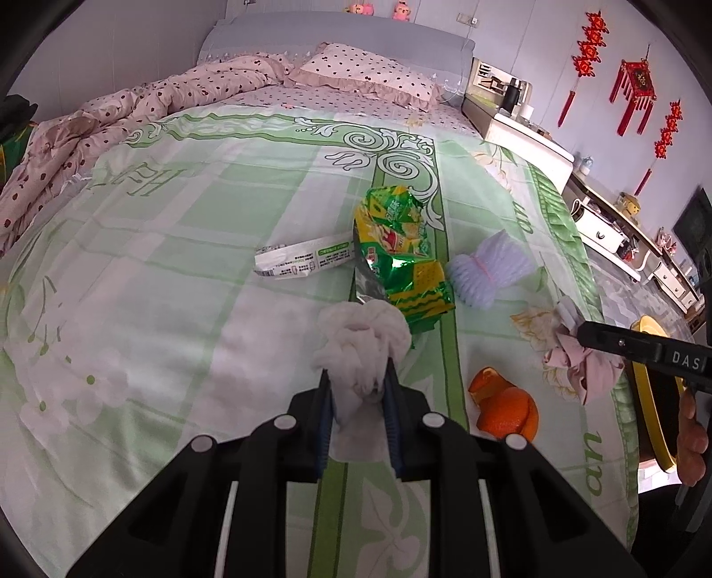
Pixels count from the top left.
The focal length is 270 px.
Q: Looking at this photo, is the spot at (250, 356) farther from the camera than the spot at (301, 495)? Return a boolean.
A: True
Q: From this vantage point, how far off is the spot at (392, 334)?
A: Approximately 5.1 in
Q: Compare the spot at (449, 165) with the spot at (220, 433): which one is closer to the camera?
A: The spot at (220, 433)
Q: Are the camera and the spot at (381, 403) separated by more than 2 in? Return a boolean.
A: True
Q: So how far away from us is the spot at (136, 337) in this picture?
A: Approximately 6.8 in
